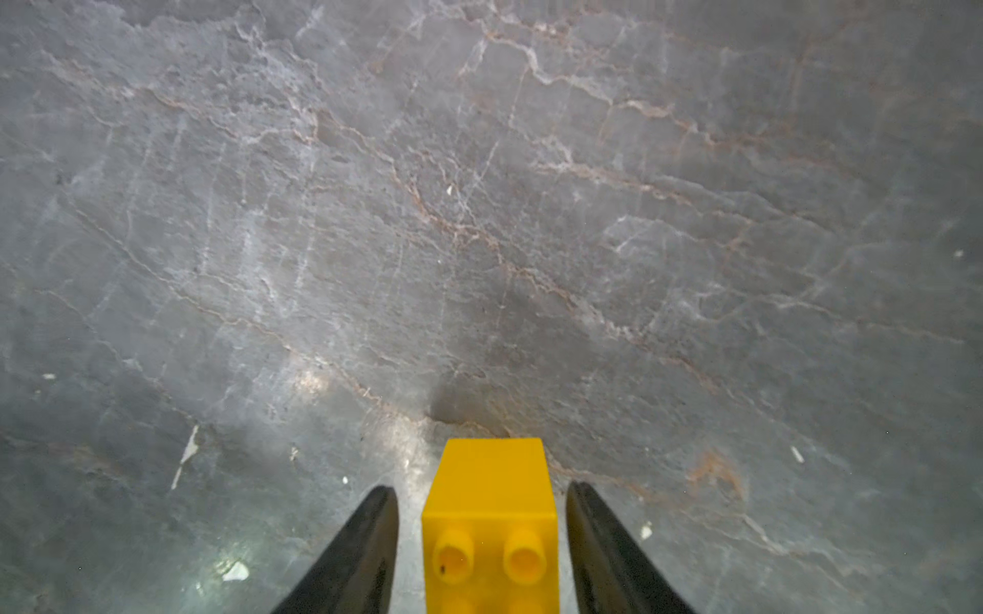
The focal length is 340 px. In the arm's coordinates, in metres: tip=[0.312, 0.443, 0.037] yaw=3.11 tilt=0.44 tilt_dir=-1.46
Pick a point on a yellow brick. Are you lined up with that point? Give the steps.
Yellow brick: pixel (491, 474)
Where the gripper would land: (483, 501)
Offset right in the image ~ 0.002 m
Offset up in the image ~ 0.007 m
Image right, in the arm's axes = (cos(yaw), sin(yaw)) = (cos(3.11), sin(3.11)) = (-1.000, 0.032)
Image up, in the arm's axes = (-sin(yaw), cos(yaw)) = (-0.032, -1.000)
Move = offset right * image right + offset up * image up = 0.002 * (-1.000, 0.032) + 0.007 * (-0.032, -1.000) = (-0.002, -0.007) m
Goal = tip + move = (0.312, 0.443) + (-0.002, -0.007) = (0.310, 0.436) m
Length of the move = sqrt((-0.002)**2 + (-0.007)**2) = 0.007 m
Lined up (within 0.02 m)? 0.007 < 0.02, so yes
